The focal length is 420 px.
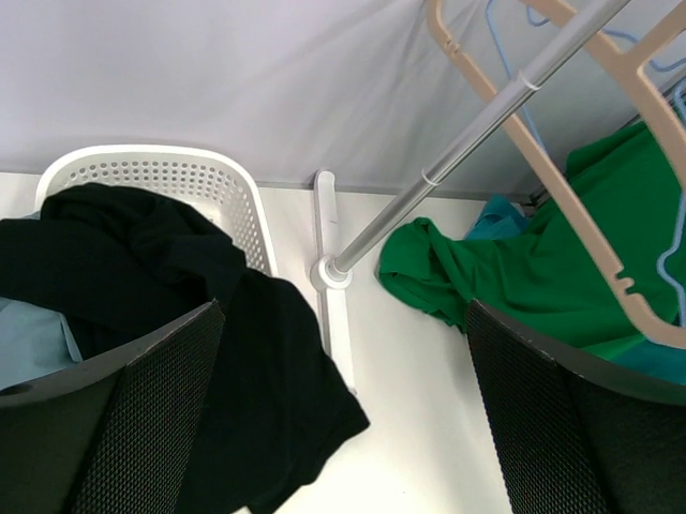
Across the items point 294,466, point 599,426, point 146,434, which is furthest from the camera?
point 294,466

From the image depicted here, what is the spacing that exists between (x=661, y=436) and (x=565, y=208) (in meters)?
0.368

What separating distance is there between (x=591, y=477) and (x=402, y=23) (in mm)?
508

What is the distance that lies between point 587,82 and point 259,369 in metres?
0.639

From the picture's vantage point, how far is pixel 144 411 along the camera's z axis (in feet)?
0.308

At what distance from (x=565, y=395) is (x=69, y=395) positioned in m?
0.092

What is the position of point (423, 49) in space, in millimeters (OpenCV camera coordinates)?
(96, -261, 516)

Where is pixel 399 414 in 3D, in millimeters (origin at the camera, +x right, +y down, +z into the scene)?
(71, 210, 566)

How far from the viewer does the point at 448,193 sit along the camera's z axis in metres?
0.820

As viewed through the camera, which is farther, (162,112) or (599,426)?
(162,112)

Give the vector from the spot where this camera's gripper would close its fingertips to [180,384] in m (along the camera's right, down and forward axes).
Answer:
(-0.044, 0.016, -0.035)

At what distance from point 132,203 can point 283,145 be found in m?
0.256

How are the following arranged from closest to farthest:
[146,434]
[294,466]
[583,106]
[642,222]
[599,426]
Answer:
1. [599,426]
2. [146,434]
3. [294,466]
4. [642,222]
5. [583,106]

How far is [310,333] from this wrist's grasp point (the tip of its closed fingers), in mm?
339

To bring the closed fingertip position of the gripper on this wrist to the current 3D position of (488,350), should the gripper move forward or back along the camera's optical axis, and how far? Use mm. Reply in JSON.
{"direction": "back", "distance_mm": 22}

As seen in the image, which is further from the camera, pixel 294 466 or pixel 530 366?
pixel 294 466

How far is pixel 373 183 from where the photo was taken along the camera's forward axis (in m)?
0.750

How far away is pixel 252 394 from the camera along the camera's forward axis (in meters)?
0.393

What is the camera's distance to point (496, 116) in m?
0.350

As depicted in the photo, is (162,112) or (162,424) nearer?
(162,424)

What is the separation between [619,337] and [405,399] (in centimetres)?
27.3

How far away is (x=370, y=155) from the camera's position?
683 mm

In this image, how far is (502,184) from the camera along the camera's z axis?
86.4cm

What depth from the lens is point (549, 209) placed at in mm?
723

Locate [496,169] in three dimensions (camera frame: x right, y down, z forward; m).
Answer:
(0.290, -0.175, 0.807)

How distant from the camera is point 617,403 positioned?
2.63 inches

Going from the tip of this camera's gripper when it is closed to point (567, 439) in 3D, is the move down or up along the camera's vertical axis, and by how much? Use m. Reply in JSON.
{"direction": "down", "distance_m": 0.018}
